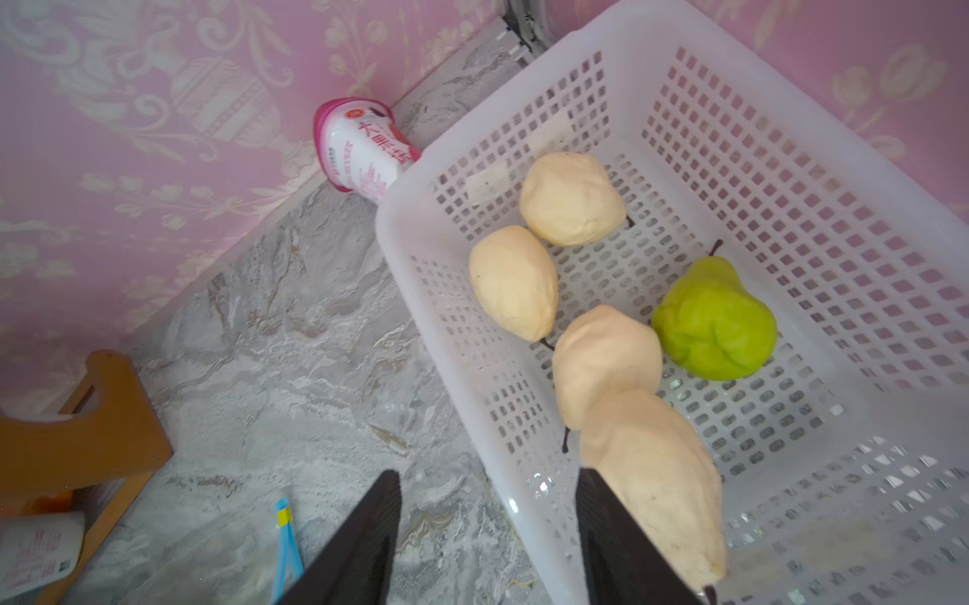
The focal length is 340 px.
How far forward must the end effector still travel before its fingertips draw even with the basket near (x=832, y=437)? Round it. Reply in plain English.

11 centimeters in the pointing direction.

how much do we shift the wrist sideways to center the fingers on the green fruit near (x=714, y=326)
Round it. Reply in plain English.

Just about 14 centimeters right.

sideways offset the basket near (x=832, y=437) vs gripper
Round it. Reply in plain English.

Around 24 centimeters right.

Along the approach direction, how far is the green fruit near (x=714, y=326) past the fingertips? Round it. Reply in plain English.

Roughly 12 centimeters ahead of the tips.

